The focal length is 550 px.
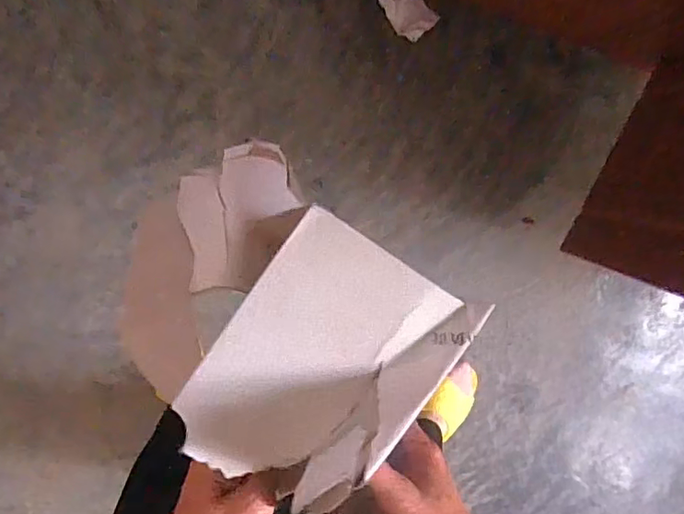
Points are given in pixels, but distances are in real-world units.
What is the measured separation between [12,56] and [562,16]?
0.894 metres

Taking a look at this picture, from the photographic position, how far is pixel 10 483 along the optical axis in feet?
3.296

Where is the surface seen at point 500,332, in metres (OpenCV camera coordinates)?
(0.288, 0.138, 0.995)

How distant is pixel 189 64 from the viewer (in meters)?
0.902

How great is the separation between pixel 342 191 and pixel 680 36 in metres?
0.576

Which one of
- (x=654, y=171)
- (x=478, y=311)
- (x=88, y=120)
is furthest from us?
(x=478, y=311)

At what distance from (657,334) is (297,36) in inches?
32.45

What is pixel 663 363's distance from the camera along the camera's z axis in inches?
39.53

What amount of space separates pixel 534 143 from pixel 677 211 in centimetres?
31.8

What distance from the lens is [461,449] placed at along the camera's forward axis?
102.3cm

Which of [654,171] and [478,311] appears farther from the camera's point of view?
[478,311]

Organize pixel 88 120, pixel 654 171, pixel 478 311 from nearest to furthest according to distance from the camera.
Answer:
pixel 654 171 < pixel 88 120 < pixel 478 311

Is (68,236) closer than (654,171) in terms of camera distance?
No

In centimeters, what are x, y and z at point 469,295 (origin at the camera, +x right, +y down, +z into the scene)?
(23.0, 6.9, 98.6)

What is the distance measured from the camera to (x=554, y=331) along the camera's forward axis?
0.998 metres

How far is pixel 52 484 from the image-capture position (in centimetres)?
99.8

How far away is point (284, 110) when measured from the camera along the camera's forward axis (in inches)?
36.70

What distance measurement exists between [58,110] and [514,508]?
1.073 metres

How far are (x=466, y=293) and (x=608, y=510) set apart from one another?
1.699ft

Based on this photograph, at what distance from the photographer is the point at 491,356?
1.001m

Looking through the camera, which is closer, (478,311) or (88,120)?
(88,120)

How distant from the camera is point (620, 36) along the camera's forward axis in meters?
0.878

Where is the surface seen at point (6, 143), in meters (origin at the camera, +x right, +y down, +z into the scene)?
(-0.544, -0.185, 0.898)
